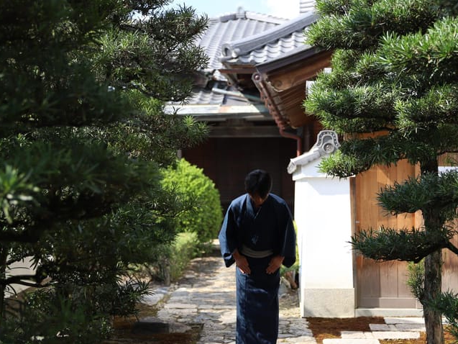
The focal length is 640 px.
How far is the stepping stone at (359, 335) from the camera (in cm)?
737.9
